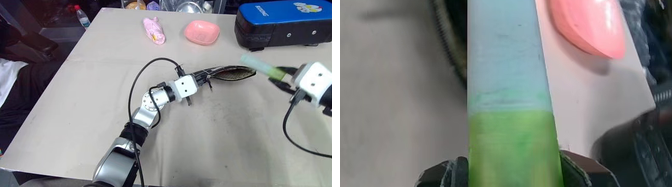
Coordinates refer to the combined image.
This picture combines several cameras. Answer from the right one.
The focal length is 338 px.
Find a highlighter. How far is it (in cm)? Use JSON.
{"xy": [509, 95], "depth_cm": 10.0}
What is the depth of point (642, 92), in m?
0.531
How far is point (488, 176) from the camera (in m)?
0.087
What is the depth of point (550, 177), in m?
0.086
